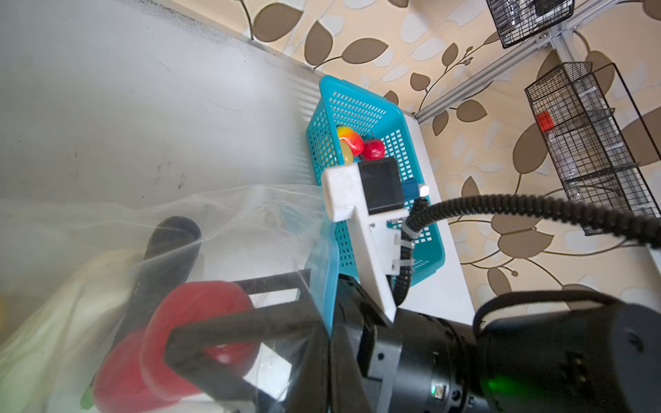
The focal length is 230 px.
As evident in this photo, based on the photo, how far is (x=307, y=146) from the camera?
466mm

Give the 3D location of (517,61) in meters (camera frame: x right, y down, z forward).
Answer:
(0.558, -0.404, 0.681)

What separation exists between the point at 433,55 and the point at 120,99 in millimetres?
701

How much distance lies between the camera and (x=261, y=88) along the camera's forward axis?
42.9 cm

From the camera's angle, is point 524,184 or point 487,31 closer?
point 487,31

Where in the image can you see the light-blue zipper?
(322, 286)

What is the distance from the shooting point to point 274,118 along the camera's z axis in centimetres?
42.9

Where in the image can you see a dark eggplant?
(172, 235)

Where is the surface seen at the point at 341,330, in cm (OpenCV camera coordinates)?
(0.4, 4.4, 8.7)

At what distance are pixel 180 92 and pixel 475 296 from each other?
3.192ft

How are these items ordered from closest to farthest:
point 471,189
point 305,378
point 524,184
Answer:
point 305,378
point 524,184
point 471,189

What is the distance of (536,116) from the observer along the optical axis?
583 millimetres

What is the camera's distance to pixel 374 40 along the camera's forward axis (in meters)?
0.543

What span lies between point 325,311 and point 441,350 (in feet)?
0.260

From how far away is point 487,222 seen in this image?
0.772 metres

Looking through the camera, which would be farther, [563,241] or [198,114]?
[563,241]

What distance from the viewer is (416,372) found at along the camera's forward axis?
4.52 inches

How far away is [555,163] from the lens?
1.831 ft

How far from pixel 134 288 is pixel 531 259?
0.925m
